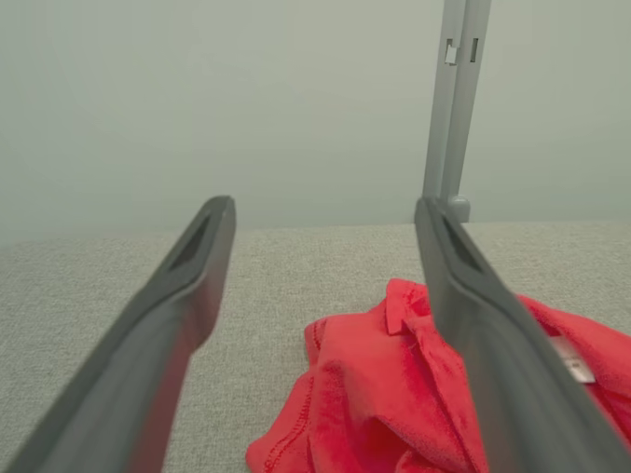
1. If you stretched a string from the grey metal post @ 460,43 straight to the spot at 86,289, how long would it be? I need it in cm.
57.0 cm
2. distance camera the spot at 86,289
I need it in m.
0.344 m
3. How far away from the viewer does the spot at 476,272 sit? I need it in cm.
8.5 cm
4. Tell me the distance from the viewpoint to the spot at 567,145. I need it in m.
0.721 m
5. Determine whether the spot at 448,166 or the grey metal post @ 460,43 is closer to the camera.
The grey metal post @ 460,43
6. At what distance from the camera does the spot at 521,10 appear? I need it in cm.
61.1 cm
